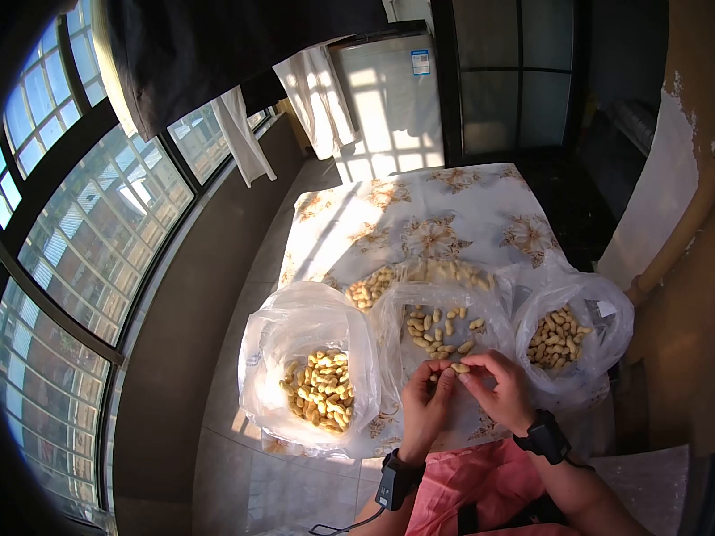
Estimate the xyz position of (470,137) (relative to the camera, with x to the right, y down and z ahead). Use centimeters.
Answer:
(52.1, -62.6, 111.4)

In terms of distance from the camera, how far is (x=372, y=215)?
0.63 m

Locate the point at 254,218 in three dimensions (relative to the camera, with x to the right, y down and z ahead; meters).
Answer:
(-0.609, -0.281, 1.511)

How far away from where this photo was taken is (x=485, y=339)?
15.35 inches

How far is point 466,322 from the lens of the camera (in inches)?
16.42

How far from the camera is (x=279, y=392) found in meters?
0.41

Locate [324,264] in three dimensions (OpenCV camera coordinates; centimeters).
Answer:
(-7.1, -0.8, 58.2)

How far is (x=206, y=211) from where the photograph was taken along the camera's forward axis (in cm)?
116.9

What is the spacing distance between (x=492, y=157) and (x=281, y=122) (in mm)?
1473

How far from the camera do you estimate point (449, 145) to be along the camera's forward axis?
3.795ft

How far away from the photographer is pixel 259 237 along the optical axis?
60.79 inches

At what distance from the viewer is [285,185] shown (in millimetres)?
1802

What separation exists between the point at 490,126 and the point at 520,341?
1149mm

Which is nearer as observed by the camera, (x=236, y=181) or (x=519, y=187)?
(x=519, y=187)

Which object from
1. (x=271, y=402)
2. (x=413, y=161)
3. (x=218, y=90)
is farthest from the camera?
(x=413, y=161)

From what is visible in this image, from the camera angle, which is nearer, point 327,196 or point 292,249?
point 292,249

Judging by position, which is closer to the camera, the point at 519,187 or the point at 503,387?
the point at 503,387

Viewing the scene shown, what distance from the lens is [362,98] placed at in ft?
3.20

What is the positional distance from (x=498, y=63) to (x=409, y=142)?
572 mm

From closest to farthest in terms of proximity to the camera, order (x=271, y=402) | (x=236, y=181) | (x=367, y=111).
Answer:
(x=271, y=402) → (x=367, y=111) → (x=236, y=181)

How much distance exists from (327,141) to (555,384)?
43.40 inches

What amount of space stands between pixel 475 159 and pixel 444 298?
3.751ft

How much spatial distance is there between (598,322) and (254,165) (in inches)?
47.73
